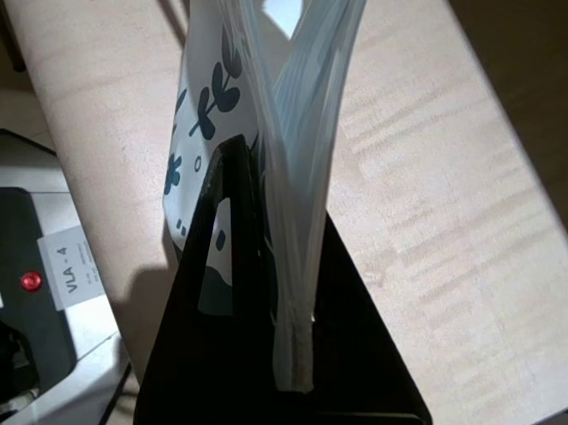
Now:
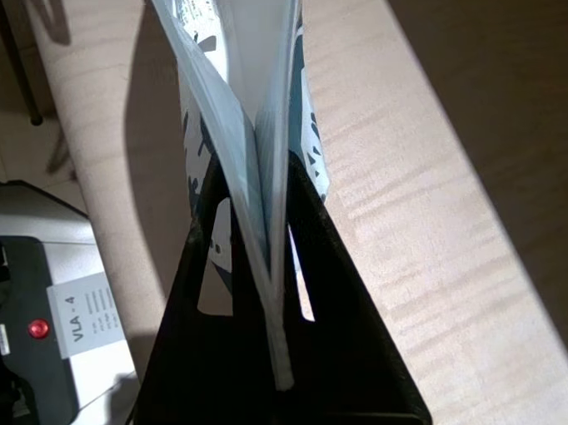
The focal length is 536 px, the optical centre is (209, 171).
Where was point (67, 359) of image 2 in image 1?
[62, 311]
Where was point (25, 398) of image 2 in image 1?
[24, 350]
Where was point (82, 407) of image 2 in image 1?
[80, 358]
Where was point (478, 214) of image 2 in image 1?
[499, 143]
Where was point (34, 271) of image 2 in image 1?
[23, 223]
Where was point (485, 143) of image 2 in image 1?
[508, 62]
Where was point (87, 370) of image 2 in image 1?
[84, 320]
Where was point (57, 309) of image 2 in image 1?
[49, 261]
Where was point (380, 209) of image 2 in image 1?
[388, 140]
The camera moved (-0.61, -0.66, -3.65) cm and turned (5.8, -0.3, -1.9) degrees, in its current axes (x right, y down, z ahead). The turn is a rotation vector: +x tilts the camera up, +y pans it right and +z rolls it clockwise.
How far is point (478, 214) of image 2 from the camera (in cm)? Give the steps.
In image 1: (499, 143)
Lens distortion: small
With the camera's turn undone = (499, 143) rotated by (-5.8, 0.3, 1.9) degrees = (503, 207)
Shift in x = 503 − 478 = 25 px
Pixels from centre = 503 − 209 = 294 px
Depth = (focal length × move right − pixels from centre × move ahead) / shift = (536 × (-0.61) − 294 × (-3.65)) / 25 = (-326.96 − (-1073.1)) / 25 = 746.14 / 25 = 29.8 cm
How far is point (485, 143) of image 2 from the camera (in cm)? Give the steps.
In image 1: (508, 62)
Lens distortion: small
With the camera's turn undone = (508, 62) rotated by (-5.8, 0.3, 1.9) degrees = (510, 127)
Shift in x = 510 − 485 = 25 px
Pixels from centre = 510 − 209 = 301 px
Depth = (focal length × move right − pixels from centre × move ahead) / shift = (536 × (-0.61) − 301 × (-3.65)) / 25 = (-326.96 − (-1098.65)) / 25 = 771.69 / 25 = 30.9 cm
